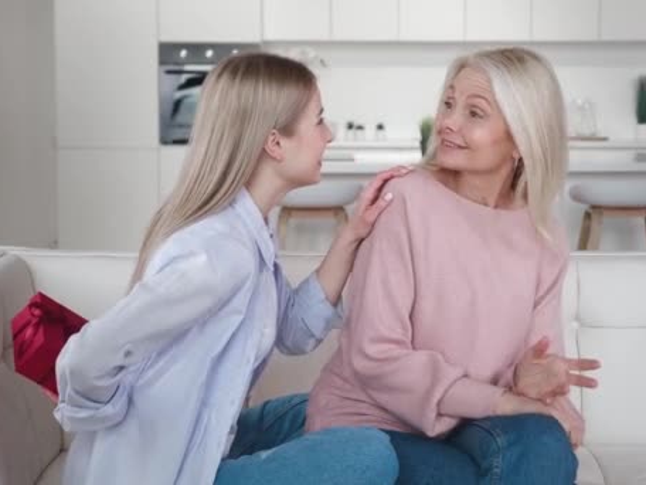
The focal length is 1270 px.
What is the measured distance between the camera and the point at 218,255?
179cm

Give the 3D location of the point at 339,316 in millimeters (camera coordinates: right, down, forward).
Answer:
(28, 129, 2207)

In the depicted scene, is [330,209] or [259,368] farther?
[330,209]

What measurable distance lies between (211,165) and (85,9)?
537 cm

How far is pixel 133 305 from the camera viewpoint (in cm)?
164

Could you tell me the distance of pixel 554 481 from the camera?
1826 mm

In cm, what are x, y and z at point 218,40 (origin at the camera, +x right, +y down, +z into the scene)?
(-58, -112, 706)

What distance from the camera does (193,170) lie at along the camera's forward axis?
190cm

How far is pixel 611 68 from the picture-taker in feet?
24.6

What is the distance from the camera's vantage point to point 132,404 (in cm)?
179

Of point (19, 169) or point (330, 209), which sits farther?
point (19, 169)

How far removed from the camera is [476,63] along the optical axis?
213 centimetres

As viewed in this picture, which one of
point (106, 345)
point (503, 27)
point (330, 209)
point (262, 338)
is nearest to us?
point (106, 345)

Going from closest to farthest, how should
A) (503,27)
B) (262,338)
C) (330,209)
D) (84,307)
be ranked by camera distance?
1. (262,338)
2. (84,307)
3. (330,209)
4. (503,27)

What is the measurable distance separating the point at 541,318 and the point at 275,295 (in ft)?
1.48

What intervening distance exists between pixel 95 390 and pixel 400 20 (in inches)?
227

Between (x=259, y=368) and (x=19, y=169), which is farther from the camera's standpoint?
(x=19, y=169)

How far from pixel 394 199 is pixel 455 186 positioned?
142 millimetres

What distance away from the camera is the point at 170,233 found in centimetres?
185

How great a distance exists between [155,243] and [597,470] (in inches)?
39.1

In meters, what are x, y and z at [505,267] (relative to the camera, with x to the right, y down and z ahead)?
(0.30, 0.04, 2.08)

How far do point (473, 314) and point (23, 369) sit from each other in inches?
28.7

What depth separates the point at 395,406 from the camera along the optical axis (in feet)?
6.57
